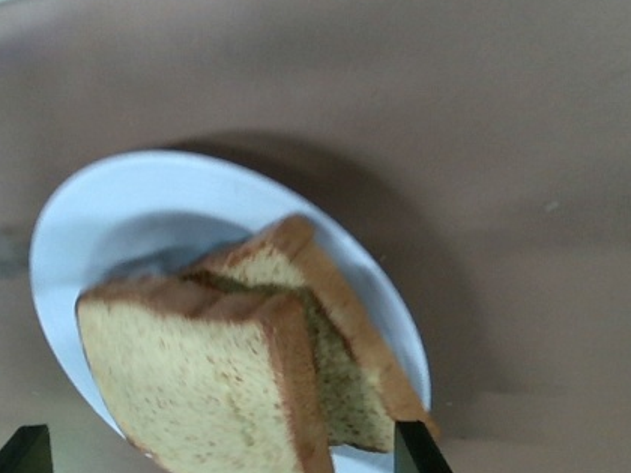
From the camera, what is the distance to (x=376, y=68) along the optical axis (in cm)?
22.5

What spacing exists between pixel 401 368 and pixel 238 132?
4.81 inches

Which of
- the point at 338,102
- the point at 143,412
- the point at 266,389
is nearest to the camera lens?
the point at 266,389

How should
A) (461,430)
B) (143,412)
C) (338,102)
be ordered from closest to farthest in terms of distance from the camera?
(338,102) → (143,412) → (461,430)

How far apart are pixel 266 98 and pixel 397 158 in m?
0.060

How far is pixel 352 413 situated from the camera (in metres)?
0.247

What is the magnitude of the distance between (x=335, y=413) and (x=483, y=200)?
10.9cm

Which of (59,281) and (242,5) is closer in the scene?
(242,5)

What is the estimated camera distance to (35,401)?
1.348 feet

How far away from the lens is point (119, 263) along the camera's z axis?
11.14 inches

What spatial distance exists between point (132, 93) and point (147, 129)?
0.018 m

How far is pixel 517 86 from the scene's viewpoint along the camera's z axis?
0.699 feet

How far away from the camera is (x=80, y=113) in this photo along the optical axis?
27.7 cm

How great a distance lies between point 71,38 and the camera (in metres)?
0.259

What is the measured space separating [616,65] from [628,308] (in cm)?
9.7

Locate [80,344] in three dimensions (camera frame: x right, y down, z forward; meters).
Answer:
(-0.127, 0.059, 0.306)

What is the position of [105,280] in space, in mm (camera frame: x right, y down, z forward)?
(-106, 22, 287)

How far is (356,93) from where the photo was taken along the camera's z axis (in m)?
0.232

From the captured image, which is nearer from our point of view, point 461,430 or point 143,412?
point 143,412

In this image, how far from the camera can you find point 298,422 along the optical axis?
0.717 feet

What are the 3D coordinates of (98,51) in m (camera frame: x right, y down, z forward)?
(-0.100, -0.086, 0.258)

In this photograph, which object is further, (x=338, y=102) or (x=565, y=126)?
(x=338, y=102)

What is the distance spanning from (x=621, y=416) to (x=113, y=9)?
28.4 cm
